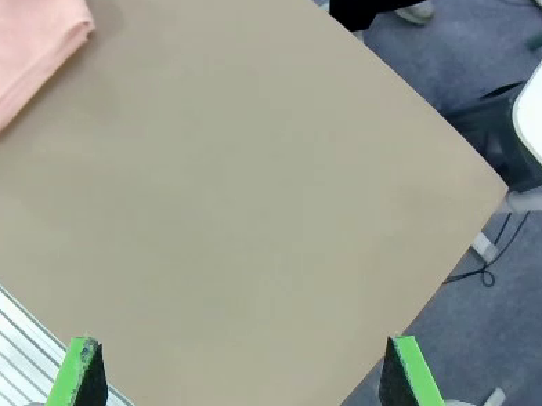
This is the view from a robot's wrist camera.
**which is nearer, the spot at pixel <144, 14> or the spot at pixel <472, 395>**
The nearer one is the spot at pixel <144, 14>.

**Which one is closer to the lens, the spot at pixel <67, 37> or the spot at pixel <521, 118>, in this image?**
The spot at pixel <67, 37>, by the look of it.

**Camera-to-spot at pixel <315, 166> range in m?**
It's 0.678 m away.

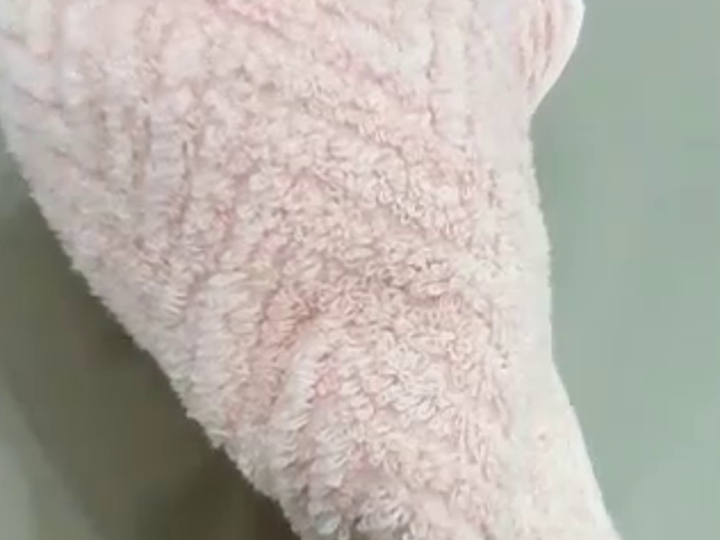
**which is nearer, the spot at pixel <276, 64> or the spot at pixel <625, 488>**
The nearer one is the spot at pixel <276, 64>.

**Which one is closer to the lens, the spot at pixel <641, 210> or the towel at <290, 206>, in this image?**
The towel at <290, 206>, by the look of it.

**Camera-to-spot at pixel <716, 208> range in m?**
It's 0.493 m away.

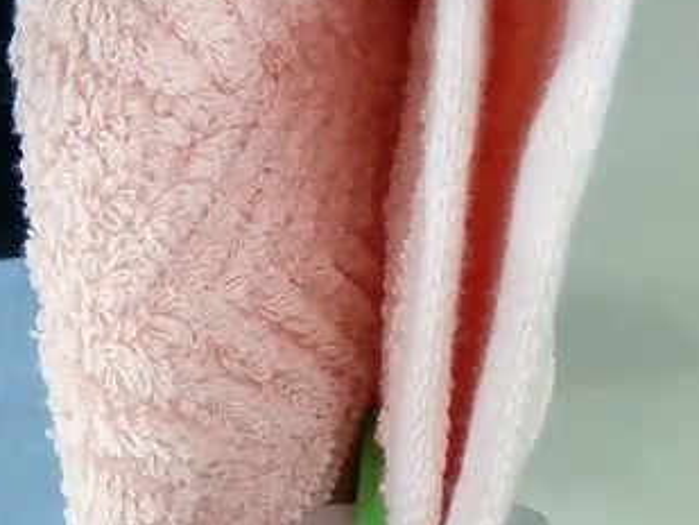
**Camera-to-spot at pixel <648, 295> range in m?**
It's 0.514 m away.

